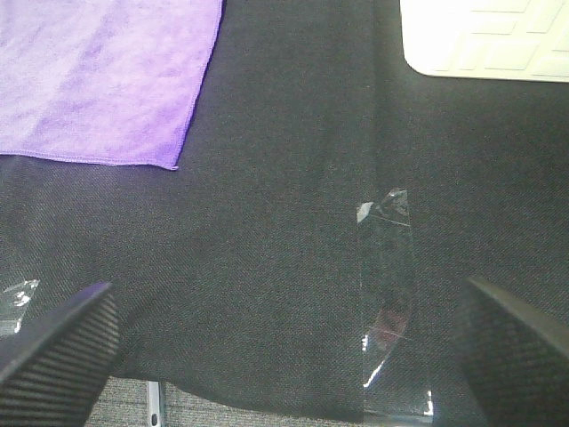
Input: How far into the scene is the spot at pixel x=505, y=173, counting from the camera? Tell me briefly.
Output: 39.5 cm from the camera.
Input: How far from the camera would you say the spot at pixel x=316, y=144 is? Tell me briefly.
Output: 41.1 cm, roughly.
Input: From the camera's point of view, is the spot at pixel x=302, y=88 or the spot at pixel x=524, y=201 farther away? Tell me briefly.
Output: the spot at pixel x=302, y=88
